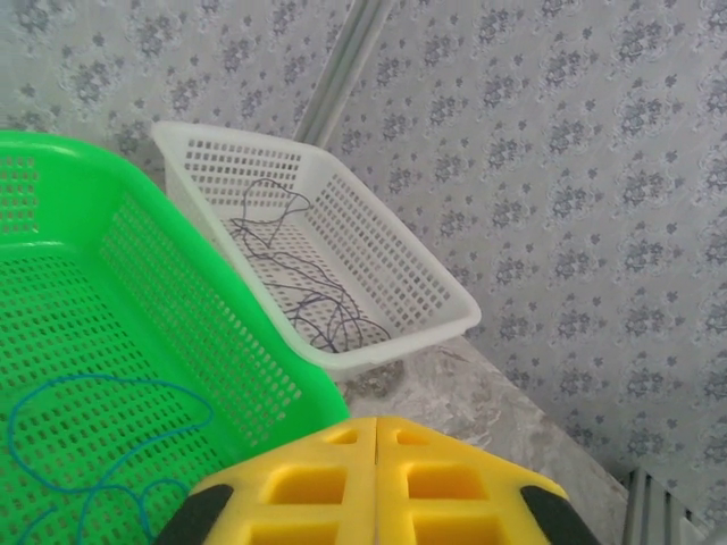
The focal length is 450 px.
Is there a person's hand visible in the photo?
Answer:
No, there is no hand in view.
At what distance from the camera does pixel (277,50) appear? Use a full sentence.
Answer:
From the viewpoint of this photo, pixel (277,50) is 63.8 cm away.
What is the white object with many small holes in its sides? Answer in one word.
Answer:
Basket
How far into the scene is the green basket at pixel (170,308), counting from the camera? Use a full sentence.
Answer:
Relative to the camera, the green basket at pixel (170,308) sits at a depth of 37.2 cm.
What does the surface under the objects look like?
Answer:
A grey, marbled surface
